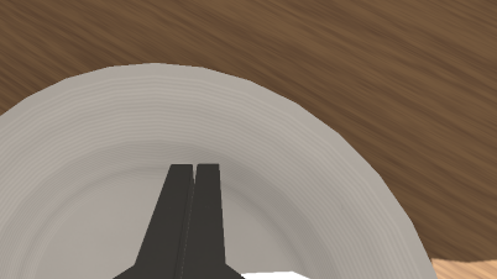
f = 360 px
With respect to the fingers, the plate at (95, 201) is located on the left.
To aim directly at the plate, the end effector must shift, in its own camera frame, down.
